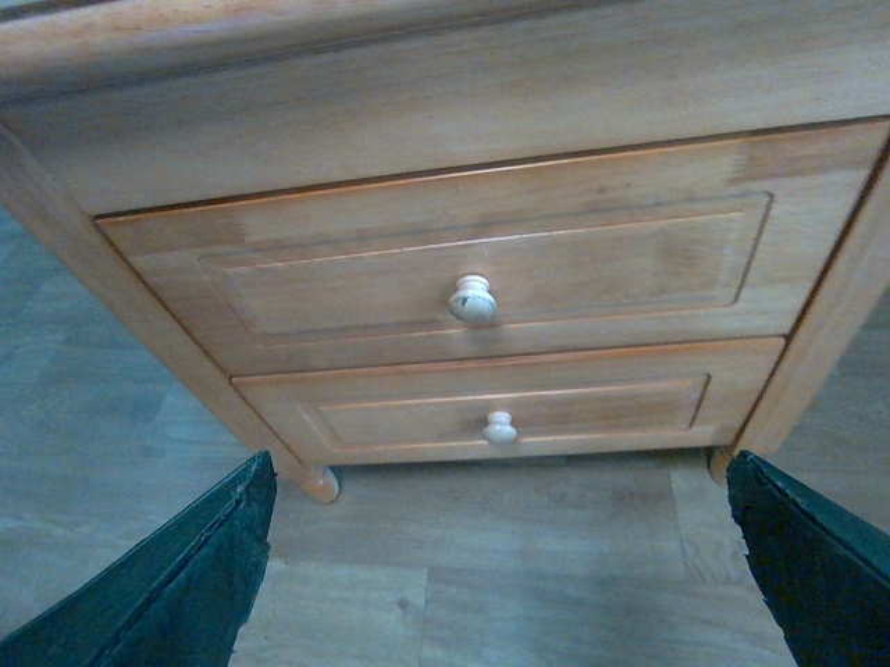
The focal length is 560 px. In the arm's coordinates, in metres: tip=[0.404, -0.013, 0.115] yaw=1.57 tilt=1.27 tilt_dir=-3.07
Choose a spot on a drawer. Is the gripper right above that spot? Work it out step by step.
Drawer: pixel (348, 266)
Going straight down, the gripper lands: below the picture
Offset right in the picture ≈ -0.079 m
Offset up in the picture ≈ 0.176 m
Picture right, in the arm's axes = (cos(yaw), sin(yaw)) = (cos(1.57), sin(1.57)) = (0.001, 1.000)
Picture up, in the arm's axes = (-sin(yaw), cos(yaw)) = (-1.000, 0.001)
Move = offset right × picture right + offset up × picture up = -0.079 × (0.001, 1.000) + 0.176 × (-1.000, 0.001) = (-0.176, -0.079) m
Goal = tip + move = (0.404, -0.013) + (-0.176, -0.079) = (0.228, -0.092) m
Distance to move = √((-0.176)² + (-0.079)²) = 0.193 m
Lined up (within 0.02 m)? 0.193 ≥ 0.02, so no
